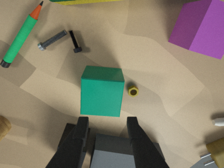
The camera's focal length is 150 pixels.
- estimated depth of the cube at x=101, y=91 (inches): 6.0
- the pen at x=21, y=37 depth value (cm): 16.3
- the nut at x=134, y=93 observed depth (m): 0.200
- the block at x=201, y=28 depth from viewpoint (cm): 12.5
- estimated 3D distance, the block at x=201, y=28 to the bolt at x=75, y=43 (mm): 123
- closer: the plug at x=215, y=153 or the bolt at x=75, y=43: bolt
